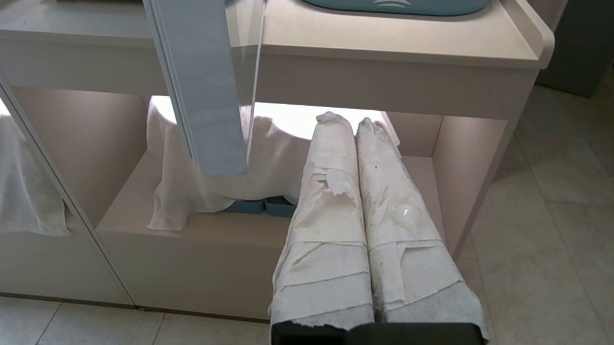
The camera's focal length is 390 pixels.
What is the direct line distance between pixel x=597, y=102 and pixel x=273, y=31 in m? 1.935 metres
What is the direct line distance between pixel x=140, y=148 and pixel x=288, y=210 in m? 0.466 metres
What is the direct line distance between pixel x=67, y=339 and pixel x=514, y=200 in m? 1.556 metres
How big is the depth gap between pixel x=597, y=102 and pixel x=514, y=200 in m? 0.355 metres
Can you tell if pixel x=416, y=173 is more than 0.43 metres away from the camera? yes
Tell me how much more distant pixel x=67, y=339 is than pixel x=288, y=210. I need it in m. 0.224 metres
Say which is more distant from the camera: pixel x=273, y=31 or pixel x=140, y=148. pixel x=140, y=148
